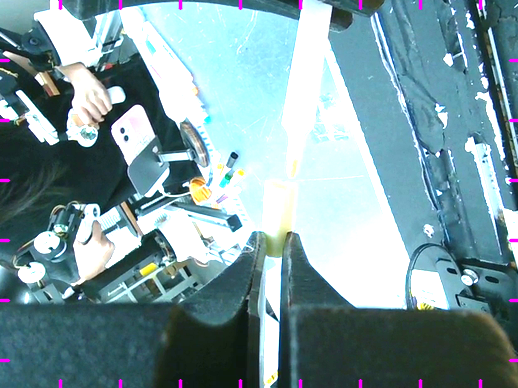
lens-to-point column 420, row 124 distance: 0.27 meters.
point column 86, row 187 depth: 0.85 meters.
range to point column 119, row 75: 0.79 meters.
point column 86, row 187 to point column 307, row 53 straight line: 0.82 meters.
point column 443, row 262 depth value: 0.31 meters.
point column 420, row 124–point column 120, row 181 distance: 0.76 meters.
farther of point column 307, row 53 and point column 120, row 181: Point column 120, row 181.
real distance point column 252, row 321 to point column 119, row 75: 0.83 meters.
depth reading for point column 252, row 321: 0.07 meters.
